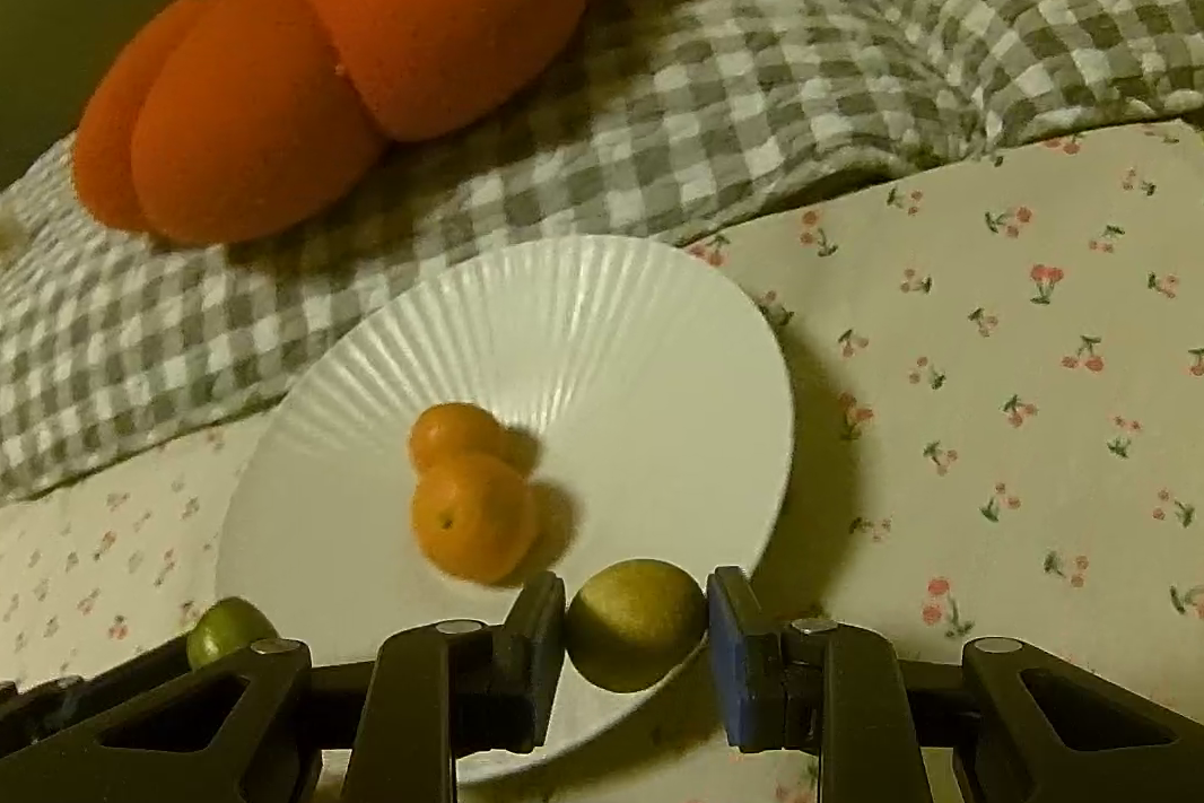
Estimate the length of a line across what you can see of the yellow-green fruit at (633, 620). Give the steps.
Physical size ≈ 2.4 cm
Opposite edges: (581, 673), (684, 570)
Size in the image = √((684 − 581)² + (673 − 570)²) = 146 px
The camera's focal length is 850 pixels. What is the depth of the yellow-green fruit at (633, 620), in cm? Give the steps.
Distance = focal length × physical size / size in the image = 850 × 2.4 / 146 = 14.0 cm
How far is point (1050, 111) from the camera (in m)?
0.303
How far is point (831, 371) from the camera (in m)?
0.292
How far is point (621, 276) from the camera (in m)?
0.309
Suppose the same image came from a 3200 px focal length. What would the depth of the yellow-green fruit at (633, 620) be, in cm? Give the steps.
Distance = focal length × physical size / size in the image = 3200 × 2.4 / 146 = 52.6 cm
